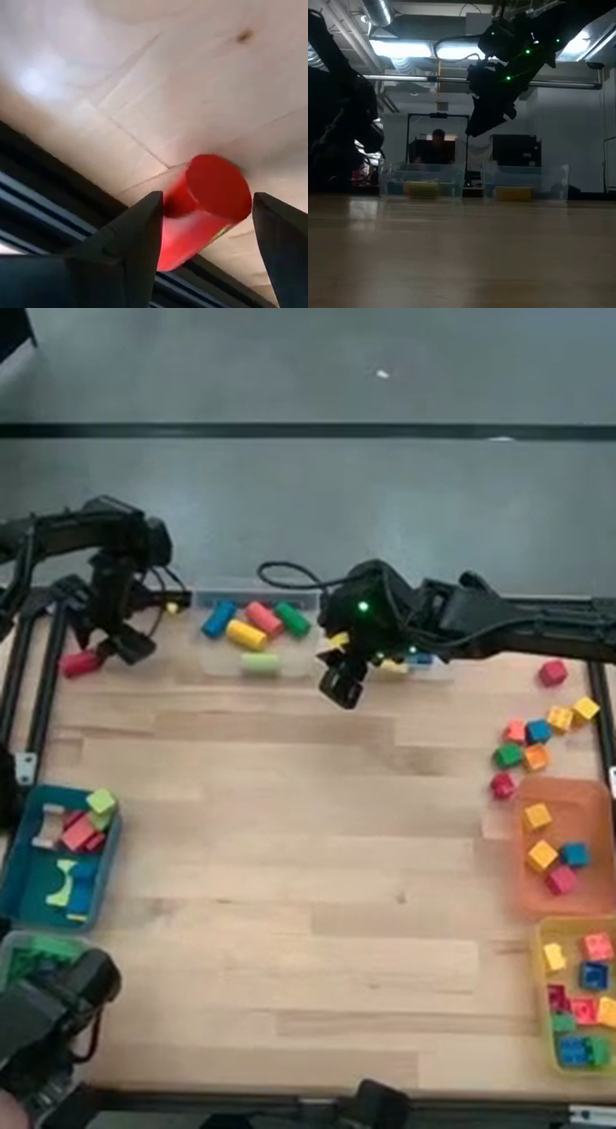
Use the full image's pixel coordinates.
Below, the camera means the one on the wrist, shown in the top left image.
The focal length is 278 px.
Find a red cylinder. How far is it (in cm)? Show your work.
Pixel: (205, 198)
Edges: (171, 182), (213, 240)
Size in the image = sqrt((213 - 171)^2 + (240 - 182)^2) = 72 px
Actual size ≈ 2.8 cm
Distance = focal length * actual size / size in the image = 278 * 2.8 / 72 = 10.8 cm
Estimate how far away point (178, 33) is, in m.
0.08
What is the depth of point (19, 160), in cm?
11.9
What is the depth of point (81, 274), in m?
0.04
